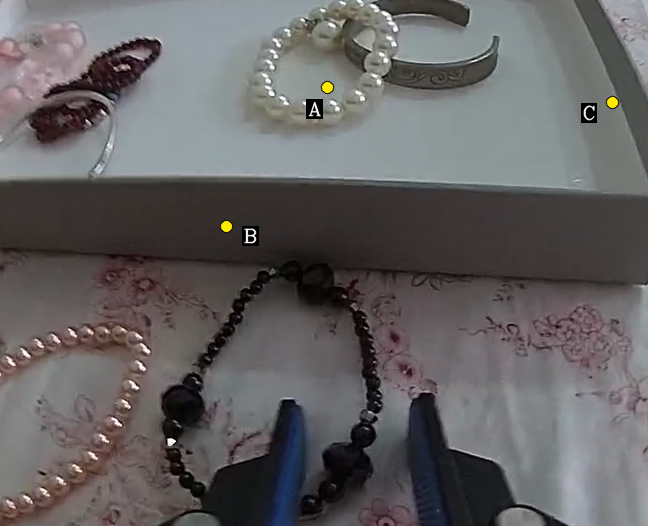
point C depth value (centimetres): 17.5
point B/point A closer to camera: point B
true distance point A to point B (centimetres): 9.2
